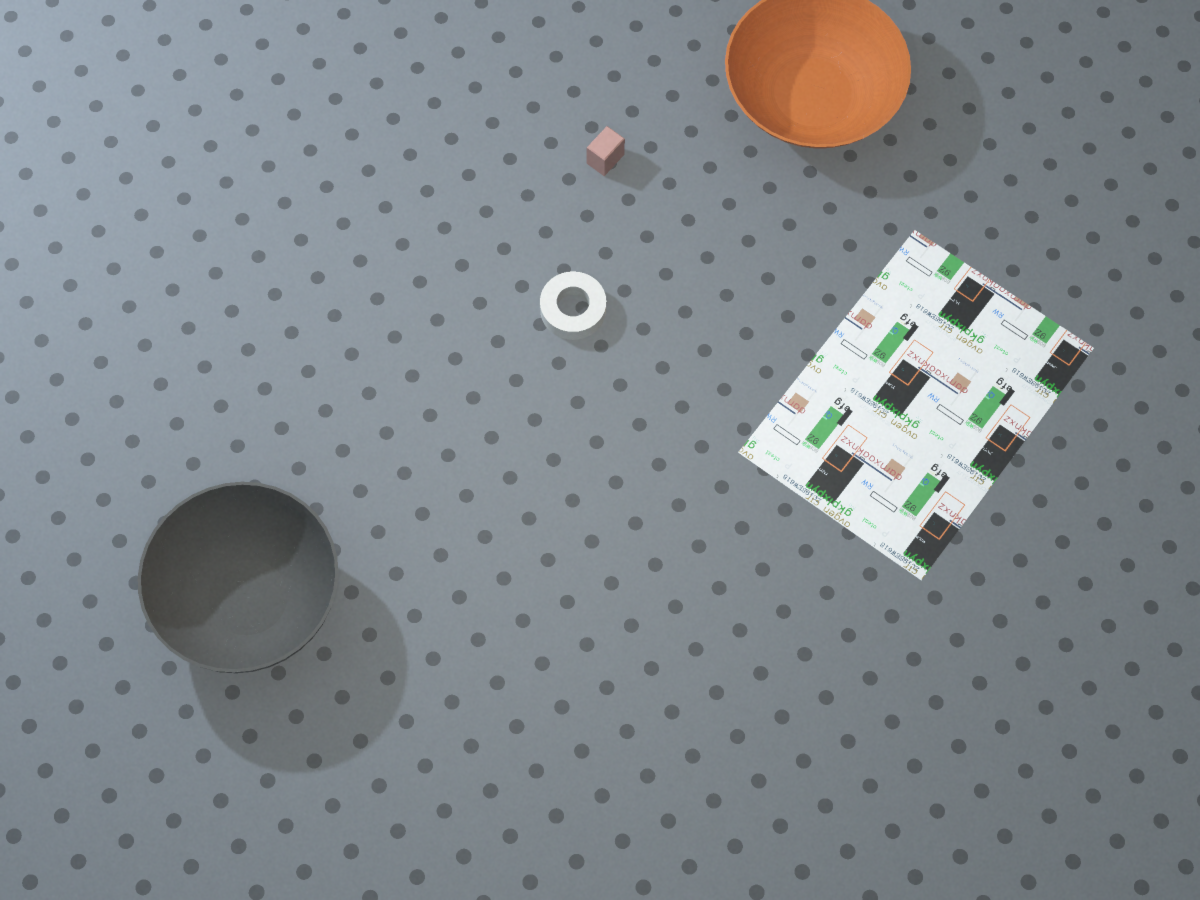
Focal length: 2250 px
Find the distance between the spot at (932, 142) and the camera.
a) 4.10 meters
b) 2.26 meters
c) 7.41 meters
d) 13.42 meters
b
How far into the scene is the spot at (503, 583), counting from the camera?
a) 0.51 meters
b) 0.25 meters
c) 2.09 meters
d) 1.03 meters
c
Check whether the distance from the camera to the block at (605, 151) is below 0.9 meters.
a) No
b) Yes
a
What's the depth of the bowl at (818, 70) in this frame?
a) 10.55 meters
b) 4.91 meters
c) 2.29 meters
c
